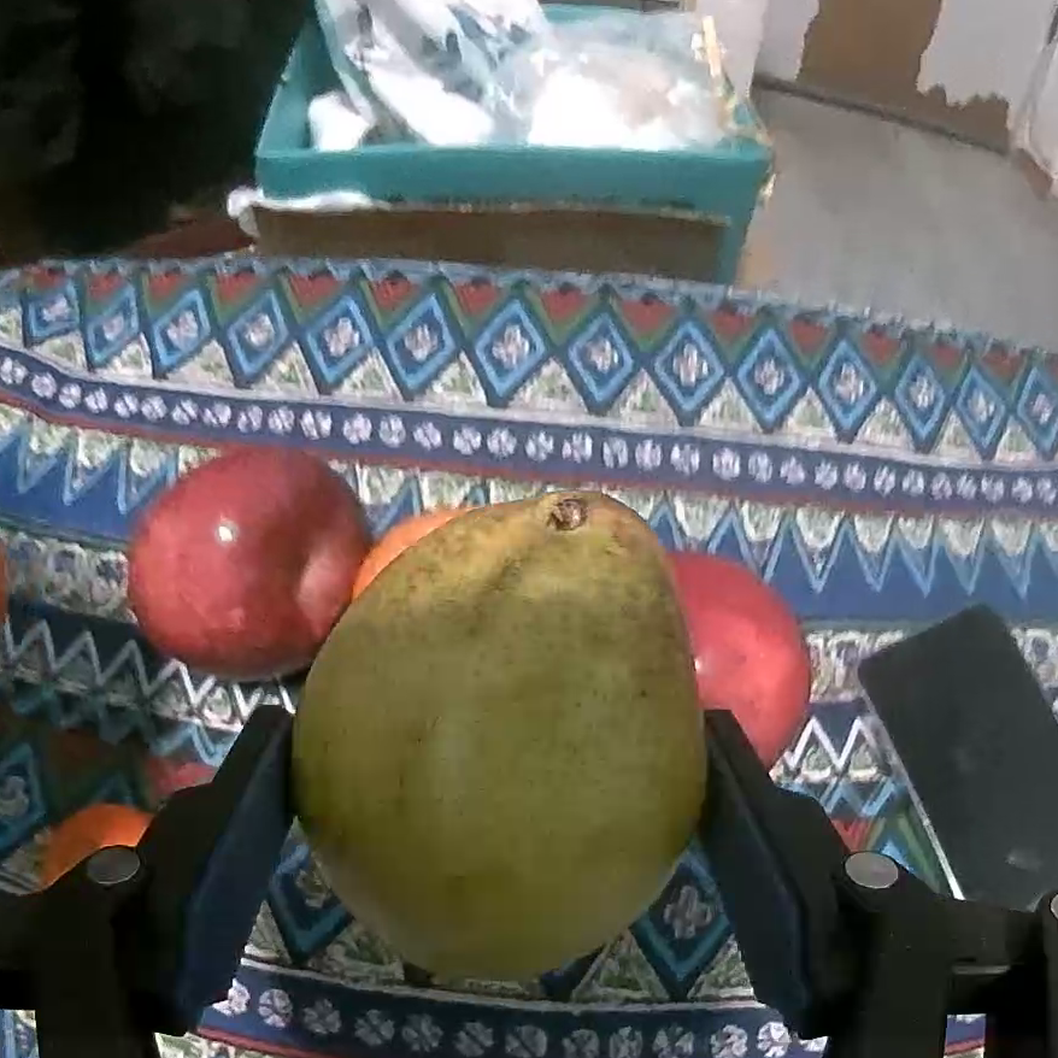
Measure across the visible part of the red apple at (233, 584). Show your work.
True size ≈ 6.7 cm
Edges: (199, 668), (289, 449)
Apparent size = sqrt((289 - 199)^2 + (668 - 449)^2) = 237 px
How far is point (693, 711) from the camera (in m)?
0.095
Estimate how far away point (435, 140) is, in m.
0.468
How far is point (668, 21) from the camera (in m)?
0.383
